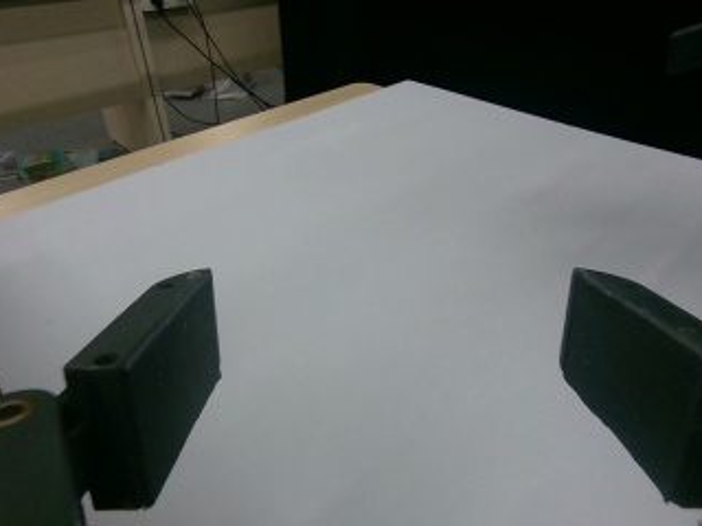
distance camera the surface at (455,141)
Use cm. 53.6 cm
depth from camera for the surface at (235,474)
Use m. 0.226 m
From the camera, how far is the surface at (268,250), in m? 0.370 m
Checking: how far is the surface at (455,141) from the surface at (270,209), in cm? 23.8 cm
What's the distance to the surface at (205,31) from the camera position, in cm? 165.1 cm
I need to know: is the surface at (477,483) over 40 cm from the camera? no
